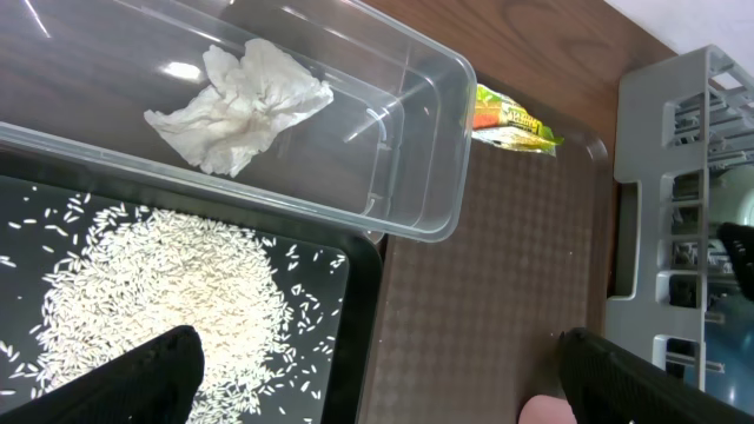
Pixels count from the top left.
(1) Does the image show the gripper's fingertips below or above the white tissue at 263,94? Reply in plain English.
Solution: The gripper's fingertips appear below the white tissue at 263,94 in the image.
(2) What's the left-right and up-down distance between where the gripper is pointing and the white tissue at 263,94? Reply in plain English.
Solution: In the plane normal to the approach direction, the tool must move to align with the white tissue at 263,94 by 8.2 cm to the left and 2.8 cm up.
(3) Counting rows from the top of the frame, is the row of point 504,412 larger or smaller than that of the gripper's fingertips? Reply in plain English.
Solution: The row number is larger for point 504,412.
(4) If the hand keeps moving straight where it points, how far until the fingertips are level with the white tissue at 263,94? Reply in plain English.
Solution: To be level with the white tissue at 263,94, the gripper must still advance 21.0 cm.
